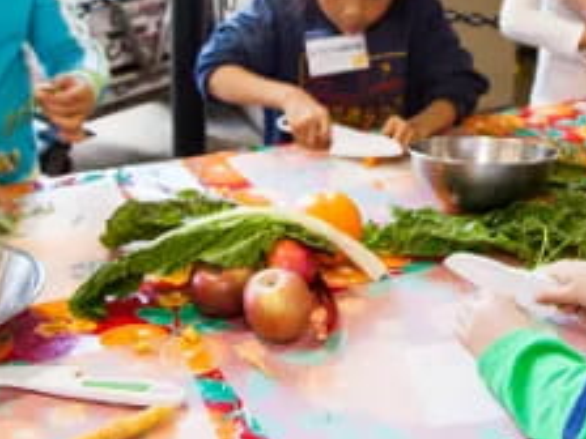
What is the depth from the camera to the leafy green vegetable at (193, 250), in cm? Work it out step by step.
Edges: (70, 305), (323, 236)
Real span across the view: about 38.4 cm
Span in the image = sqrt((323 - 70)^2 + (305 - 236)^2) = 262 px
Focal length: about 860 px
Distance = focal length * real span / span in the image = 860 * 38.4 / 262 = 126.0 cm
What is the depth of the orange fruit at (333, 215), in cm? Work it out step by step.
Edges: (302, 205), (361, 235)
Real span across the view: about 11.1 cm
Span in the image = sqrt((361 - 302)^2 + (235 - 205)^2) = 66 px
Distance = focal length * real span / span in the image = 860 * 11.1 / 66 = 144.6 cm
